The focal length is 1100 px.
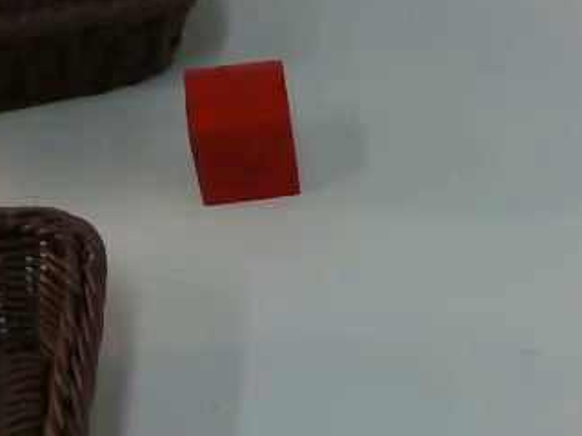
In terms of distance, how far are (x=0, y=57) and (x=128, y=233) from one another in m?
0.116

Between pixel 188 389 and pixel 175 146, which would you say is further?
pixel 175 146

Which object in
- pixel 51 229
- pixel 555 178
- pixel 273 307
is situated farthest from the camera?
pixel 555 178

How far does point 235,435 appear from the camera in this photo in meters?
0.463

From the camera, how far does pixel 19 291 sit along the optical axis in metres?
0.484

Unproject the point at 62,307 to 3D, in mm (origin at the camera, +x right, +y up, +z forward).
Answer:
(-89, -36, 440)

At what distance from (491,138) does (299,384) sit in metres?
0.184

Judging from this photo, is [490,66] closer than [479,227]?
No

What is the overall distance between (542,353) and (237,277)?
0.148 m

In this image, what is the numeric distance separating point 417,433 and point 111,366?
0.141m

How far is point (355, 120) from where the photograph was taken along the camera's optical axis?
23.65 inches

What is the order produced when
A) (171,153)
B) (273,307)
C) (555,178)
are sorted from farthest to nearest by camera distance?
1. (171,153)
2. (555,178)
3. (273,307)

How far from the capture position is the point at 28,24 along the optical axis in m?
0.571

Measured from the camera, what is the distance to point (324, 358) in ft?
1.600

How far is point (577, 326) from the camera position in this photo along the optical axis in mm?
487

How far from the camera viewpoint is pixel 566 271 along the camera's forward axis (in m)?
0.510

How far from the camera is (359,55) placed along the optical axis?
640mm

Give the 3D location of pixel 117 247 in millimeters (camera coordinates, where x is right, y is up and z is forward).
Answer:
(-85, -15, 549)

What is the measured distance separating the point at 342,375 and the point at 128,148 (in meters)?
0.193

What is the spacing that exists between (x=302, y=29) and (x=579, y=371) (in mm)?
286

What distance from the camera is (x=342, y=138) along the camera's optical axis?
59.1 centimetres

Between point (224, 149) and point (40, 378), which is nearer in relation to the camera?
point (40, 378)

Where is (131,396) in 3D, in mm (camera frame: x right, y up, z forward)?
(-69, -78, 483)
